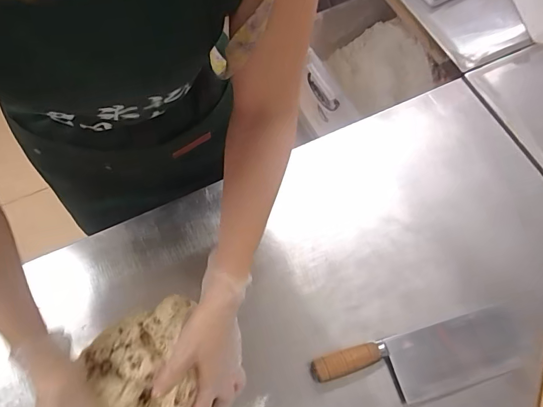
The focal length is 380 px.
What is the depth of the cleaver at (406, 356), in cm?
51.2
